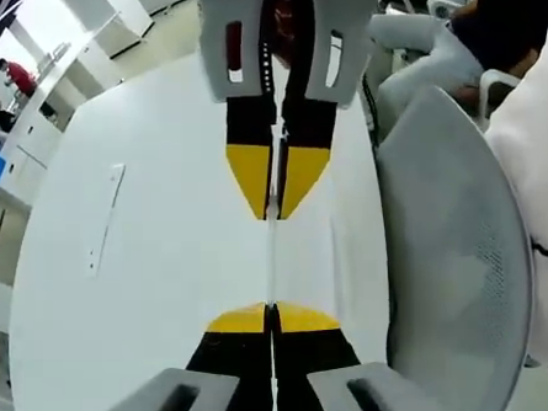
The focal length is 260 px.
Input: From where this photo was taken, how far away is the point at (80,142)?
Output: 74.7 cm
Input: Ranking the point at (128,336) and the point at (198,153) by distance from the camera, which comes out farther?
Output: The point at (198,153)
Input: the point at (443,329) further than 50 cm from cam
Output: No
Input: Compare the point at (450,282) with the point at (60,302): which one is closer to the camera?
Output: The point at (450,282)
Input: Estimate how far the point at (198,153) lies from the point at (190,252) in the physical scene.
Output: 21.2 cm
